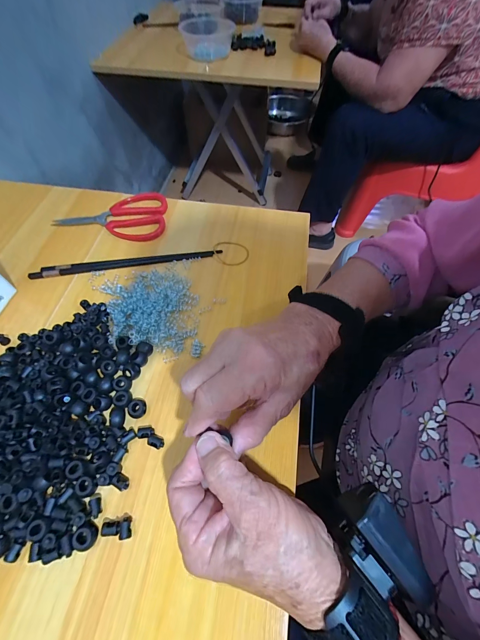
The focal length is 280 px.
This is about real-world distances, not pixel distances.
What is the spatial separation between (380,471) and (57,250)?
0.49 m

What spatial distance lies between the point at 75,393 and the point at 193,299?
15.8cm

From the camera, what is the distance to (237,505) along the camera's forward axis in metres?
0.17

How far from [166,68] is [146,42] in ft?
0.20

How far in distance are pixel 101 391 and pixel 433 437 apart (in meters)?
0.29

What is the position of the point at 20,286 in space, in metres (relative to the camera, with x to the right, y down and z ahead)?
(-0.282, -0.043, 0.356)

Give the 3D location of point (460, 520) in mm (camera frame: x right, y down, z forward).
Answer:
(149, 136, 188)

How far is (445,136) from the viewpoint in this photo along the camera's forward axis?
760 millimetres

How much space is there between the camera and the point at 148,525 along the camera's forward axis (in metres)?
0.23

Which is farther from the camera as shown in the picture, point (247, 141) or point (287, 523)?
point (247, 141)

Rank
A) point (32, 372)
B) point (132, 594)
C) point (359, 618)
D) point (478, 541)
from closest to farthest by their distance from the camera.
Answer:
point (359, 618), point (478, 541), point (132, 594), point (32, 372)

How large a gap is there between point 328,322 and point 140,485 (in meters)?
0.22

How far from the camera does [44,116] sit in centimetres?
64.3

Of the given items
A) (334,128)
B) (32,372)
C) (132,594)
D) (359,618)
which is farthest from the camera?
(334,128)

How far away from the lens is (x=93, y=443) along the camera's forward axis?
0.25m

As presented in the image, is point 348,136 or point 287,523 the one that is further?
point 348,136

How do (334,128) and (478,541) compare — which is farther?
(334,128)

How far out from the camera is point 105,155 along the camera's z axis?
2.829 ft

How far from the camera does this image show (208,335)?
12.42 inches

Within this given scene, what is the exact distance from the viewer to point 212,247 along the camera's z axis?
0.39 m

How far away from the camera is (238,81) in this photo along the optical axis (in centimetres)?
71.6

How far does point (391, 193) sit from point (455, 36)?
16.11 inches

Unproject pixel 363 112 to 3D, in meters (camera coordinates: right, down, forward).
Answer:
(0.301, -0.505, 0.676)
